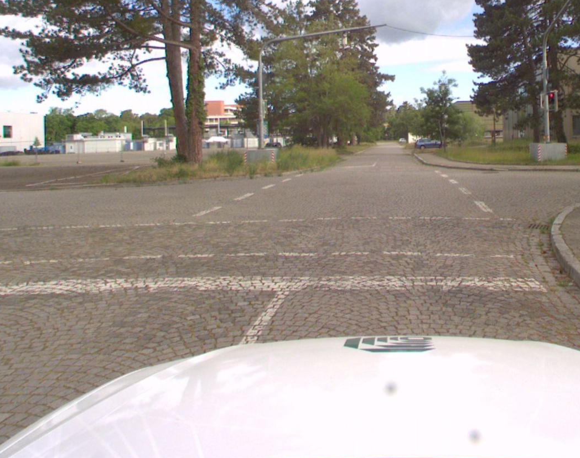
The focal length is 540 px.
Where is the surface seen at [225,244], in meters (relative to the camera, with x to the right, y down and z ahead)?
(-0.88, 0.18, 8.36)

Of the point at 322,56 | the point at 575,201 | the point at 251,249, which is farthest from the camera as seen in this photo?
the point at 322,56

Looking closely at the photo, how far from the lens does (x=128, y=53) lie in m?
31.6

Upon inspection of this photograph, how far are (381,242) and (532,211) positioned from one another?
4503 mm

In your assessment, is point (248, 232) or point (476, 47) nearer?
point (248, 232)

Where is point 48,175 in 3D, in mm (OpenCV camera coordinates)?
(-11699, -2852, 29115)

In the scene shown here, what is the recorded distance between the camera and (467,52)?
41.3 meters

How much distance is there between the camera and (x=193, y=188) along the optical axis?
63.4ft

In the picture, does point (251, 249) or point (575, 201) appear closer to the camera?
point (251, 249)

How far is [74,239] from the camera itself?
9.95m

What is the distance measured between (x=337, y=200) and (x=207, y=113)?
51.6 feet

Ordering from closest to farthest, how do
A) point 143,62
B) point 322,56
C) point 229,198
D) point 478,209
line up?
point 478,209, point 229,198, point 143,62, point 322,56

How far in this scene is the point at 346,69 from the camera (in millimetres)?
57242

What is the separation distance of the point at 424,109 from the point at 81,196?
3783 centimetres

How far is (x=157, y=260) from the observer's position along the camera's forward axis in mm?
7661

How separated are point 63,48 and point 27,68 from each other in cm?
218

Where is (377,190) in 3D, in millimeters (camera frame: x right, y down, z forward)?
(2573, -1103, 15232)

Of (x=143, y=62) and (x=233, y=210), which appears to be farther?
(x=143, y=62)

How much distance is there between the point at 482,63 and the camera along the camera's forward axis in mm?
37926

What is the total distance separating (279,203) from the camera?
13.2m

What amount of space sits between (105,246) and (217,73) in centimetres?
2596

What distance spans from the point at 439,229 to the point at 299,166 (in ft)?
59.6

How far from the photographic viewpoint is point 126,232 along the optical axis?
10.4 metres
